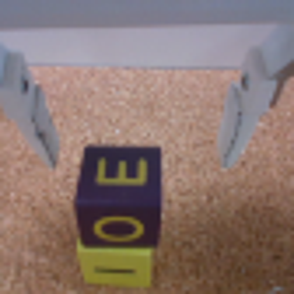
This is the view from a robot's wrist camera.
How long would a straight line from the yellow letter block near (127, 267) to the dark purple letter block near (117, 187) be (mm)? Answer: around 49 millimetres
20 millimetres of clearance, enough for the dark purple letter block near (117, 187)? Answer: no
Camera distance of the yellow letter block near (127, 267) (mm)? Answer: around 178 millimetres
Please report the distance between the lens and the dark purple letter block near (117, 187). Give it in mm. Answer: around 153 millimetres
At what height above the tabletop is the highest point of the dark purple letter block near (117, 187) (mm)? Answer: around 70 millimetres
